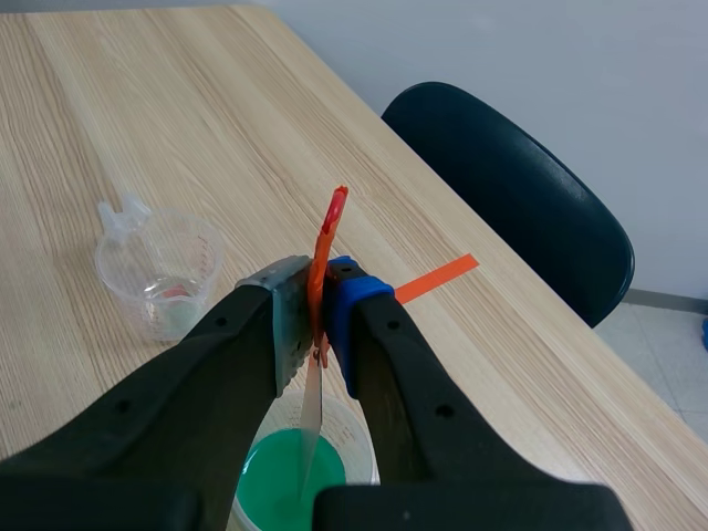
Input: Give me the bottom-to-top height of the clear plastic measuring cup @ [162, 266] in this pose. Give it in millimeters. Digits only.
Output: 79
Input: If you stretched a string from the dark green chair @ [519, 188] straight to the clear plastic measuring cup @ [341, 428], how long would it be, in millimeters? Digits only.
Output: 422
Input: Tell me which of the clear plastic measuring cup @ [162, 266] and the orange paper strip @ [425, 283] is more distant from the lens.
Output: orange paper strip
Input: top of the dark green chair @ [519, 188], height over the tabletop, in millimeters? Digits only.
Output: 70
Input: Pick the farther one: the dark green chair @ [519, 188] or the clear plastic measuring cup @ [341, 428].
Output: dark green chair
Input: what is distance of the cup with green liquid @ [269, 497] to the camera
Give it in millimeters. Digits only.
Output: 321
